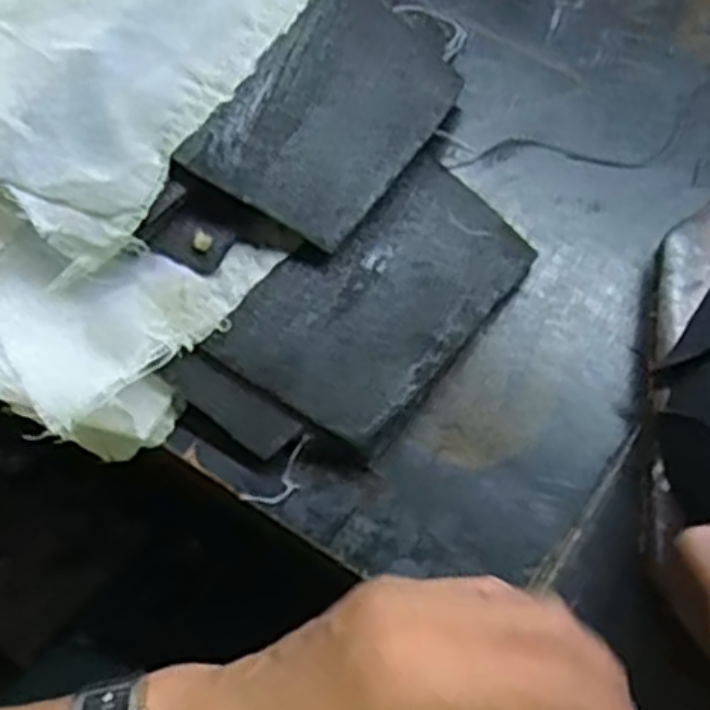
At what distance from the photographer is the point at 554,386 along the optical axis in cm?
34.2

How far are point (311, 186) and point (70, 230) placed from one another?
0.081 m

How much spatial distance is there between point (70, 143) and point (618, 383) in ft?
0.684

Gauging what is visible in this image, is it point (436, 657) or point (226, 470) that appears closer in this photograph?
point (436, 657)

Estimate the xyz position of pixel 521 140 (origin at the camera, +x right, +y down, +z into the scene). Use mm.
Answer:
(66, -85, 375)

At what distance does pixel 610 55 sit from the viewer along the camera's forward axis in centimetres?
38.5

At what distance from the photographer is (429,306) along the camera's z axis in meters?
0.331

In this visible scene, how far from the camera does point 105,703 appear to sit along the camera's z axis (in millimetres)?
289

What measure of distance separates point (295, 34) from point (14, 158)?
0.105 metres

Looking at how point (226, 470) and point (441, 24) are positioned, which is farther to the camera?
point (441, 24)

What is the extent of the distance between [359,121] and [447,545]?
150 mm

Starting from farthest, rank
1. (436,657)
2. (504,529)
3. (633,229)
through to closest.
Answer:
(633,229)
(504,529)
(436,657)

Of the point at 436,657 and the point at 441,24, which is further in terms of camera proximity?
the point at 441,24

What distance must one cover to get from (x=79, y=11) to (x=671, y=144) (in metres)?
0.225

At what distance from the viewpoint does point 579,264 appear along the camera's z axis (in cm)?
35.9

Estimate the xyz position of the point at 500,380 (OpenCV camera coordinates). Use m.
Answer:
(0.053, 0.009, 0.345)

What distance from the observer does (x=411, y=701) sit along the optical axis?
245 millimetres

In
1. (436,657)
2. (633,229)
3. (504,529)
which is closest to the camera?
(436,657)

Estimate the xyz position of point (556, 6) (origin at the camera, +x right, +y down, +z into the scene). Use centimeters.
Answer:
(8.3, -14.3, 39.1)

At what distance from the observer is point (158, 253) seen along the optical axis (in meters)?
0.330

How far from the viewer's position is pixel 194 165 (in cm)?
31.6

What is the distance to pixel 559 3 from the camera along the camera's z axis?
0.391m

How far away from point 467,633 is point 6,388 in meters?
0.171
